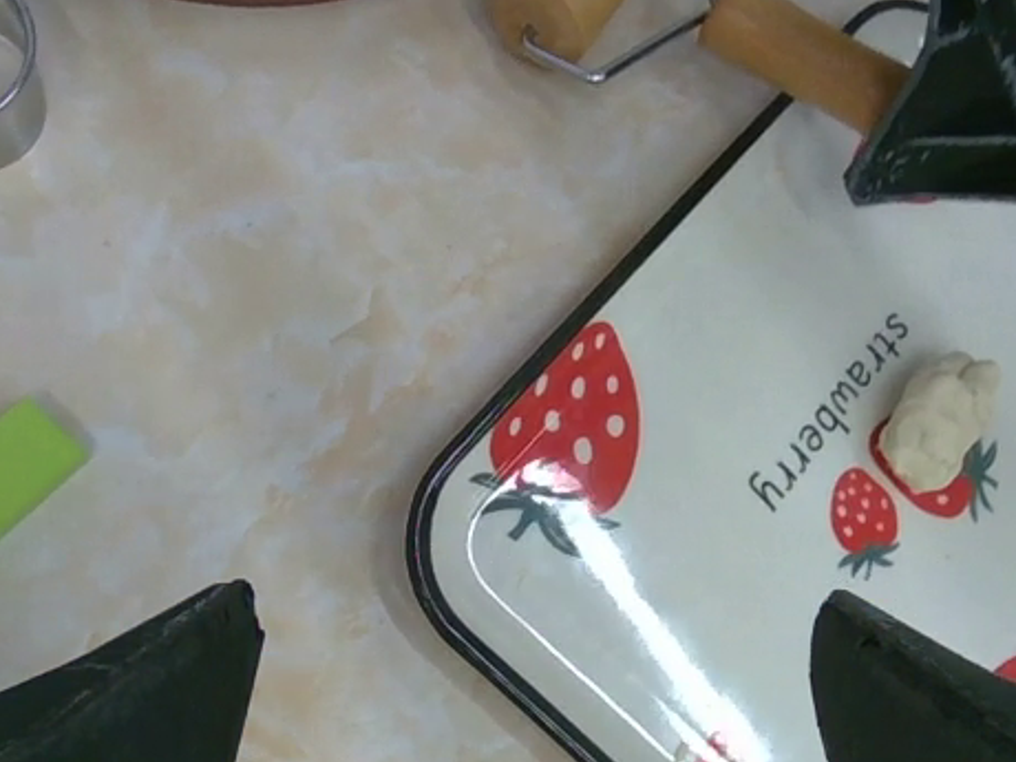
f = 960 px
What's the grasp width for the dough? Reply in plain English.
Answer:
Probably around 3.5 cm.
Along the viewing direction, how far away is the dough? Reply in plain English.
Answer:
Depth: 37.3 cm.
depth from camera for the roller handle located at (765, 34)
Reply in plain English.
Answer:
Looks like 34.1 cm.
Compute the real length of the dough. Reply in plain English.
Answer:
Probably 5.7 cm.
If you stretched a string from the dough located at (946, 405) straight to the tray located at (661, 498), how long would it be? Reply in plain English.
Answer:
Estimated: 12.1 cm.
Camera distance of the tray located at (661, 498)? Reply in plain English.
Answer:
The tray located at (661, 498) sits about 35.8 cm away.
